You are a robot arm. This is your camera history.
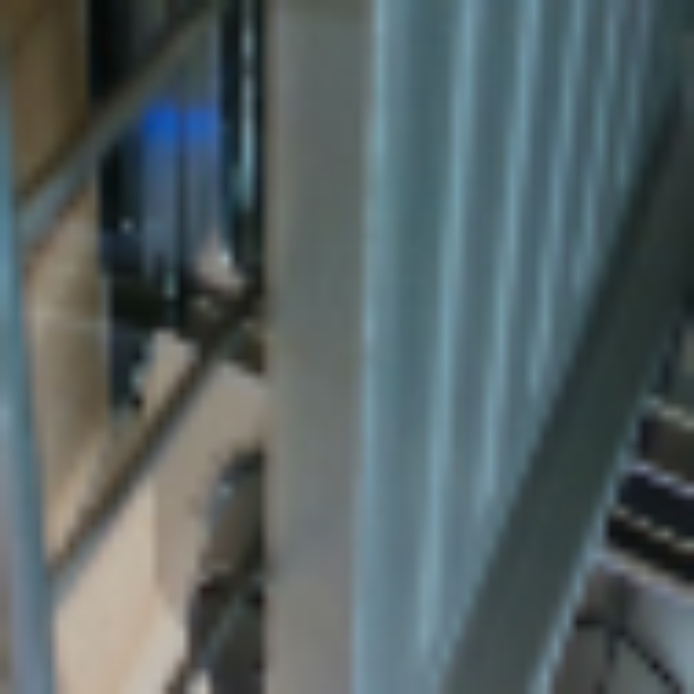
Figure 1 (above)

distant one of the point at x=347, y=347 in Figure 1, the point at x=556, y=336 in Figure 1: point at x=556, y=336 in Figure 1
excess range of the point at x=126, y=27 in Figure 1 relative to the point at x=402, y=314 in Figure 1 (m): 0.12
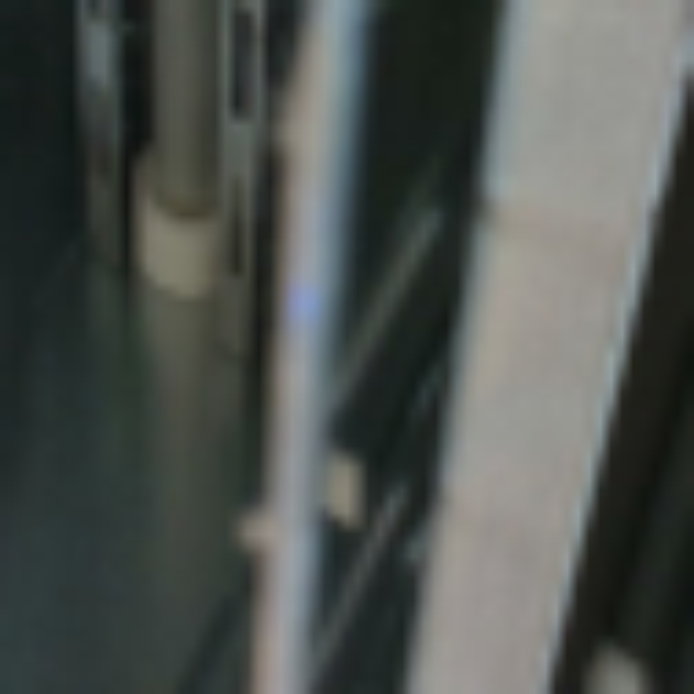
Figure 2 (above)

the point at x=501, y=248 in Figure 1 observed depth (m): 0.18
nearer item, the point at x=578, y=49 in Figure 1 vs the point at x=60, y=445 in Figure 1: point at x=578, y=49 in Figure 1
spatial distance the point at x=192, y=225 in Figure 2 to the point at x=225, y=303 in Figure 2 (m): 0.01
